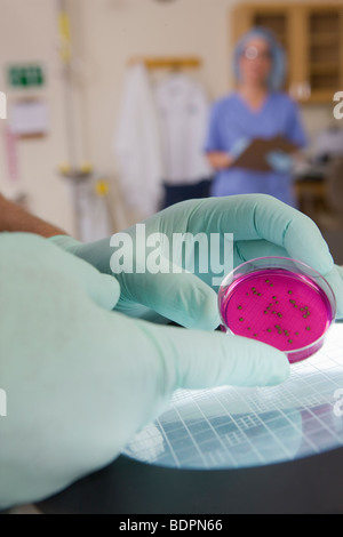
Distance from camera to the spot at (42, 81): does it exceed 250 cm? Yes
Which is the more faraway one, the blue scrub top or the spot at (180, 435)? blue scrub top
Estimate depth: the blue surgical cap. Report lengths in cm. 348
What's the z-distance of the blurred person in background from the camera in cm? 354
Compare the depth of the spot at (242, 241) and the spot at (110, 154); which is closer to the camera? spot at (242, 241)
